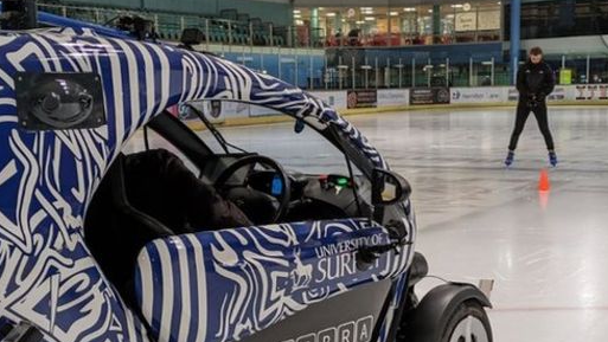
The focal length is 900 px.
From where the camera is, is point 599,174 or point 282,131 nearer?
point 599,174

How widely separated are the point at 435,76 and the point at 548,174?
2871 cm

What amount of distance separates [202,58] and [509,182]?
9071 millimetres

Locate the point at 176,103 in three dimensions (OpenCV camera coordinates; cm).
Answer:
(-30, -16, 215)

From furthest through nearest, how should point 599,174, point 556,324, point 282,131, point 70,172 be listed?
point 282,131 → point 599,174 → point 556,324 → point 70,172

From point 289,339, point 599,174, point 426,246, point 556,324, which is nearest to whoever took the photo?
point 289,339

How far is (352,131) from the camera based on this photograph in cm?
283

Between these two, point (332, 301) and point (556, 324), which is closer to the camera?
point (332, 301)

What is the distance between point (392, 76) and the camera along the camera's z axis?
38947 mm

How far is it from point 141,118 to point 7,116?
341mm

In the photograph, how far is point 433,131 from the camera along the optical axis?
71.3 feet

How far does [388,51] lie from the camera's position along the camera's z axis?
144 feet

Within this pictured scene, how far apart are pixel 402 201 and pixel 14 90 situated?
146 centimetres

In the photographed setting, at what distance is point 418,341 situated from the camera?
9.88 feet

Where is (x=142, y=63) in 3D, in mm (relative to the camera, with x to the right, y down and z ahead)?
(-369, -246, 2084)

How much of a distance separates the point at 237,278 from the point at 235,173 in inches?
39.0

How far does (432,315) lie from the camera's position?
9.94 ft

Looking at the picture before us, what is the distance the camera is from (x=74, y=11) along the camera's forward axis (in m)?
28.1

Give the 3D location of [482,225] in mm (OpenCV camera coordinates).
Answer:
(1525, 466, 7691)

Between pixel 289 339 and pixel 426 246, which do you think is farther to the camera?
pixel 426 246

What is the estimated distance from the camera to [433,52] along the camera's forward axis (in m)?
43.6

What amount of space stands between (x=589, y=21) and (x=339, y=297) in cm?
3937

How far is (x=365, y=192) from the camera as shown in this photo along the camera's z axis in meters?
2.93
